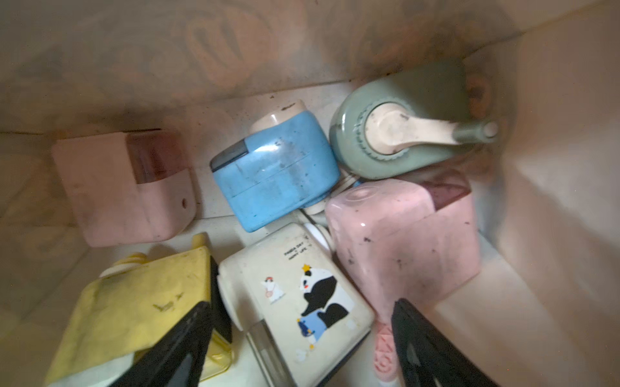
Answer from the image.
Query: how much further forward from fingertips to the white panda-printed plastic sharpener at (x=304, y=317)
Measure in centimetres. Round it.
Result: The white panda-printed plastic sharpener at (x=304, y=317): 2 cm.
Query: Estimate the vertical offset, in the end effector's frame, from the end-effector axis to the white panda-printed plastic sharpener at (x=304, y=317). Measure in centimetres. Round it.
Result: It's 3 cm down in the gripper's frame.
